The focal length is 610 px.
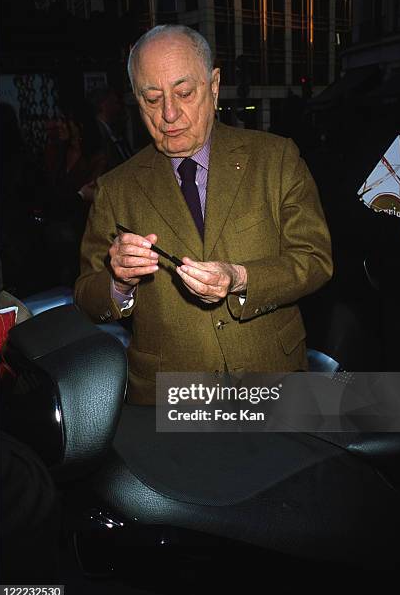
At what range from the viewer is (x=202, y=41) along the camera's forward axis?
154cm

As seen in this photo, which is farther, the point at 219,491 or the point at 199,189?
the point at 199,189

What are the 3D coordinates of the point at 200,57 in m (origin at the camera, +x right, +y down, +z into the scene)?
(0.00, -0.60, 1.52)

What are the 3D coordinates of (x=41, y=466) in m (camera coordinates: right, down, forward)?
(-0.17, 0.18, 0.65)

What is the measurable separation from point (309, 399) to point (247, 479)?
32 cm

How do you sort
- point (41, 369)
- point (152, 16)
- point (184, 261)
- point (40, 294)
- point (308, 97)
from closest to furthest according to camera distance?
point (41, 369) → point (184, 261) → point (40, 294) → point (152, 16) → point (308, 97)

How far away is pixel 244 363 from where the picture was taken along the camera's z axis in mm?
1575

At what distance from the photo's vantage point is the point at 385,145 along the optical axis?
2023 millimetres

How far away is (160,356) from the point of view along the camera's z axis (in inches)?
62.5

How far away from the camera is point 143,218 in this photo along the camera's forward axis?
162 centimetres

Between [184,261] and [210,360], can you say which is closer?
[184,261]

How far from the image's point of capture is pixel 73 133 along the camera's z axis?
4.24 meters

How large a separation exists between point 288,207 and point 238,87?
897 centimetres

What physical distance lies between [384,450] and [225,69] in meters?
13.3

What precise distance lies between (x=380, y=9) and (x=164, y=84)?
1.97 m

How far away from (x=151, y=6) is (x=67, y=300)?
2.47m

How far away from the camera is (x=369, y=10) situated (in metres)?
3.10

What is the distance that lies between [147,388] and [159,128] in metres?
0.68

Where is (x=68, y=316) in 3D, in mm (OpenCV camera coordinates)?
(-201, 29, 934)

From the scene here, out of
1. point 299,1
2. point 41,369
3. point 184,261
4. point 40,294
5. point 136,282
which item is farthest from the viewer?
point 299,1

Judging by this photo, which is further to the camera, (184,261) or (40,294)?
(40,294)

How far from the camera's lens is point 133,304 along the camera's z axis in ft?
5.26

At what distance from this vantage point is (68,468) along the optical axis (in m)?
0.80
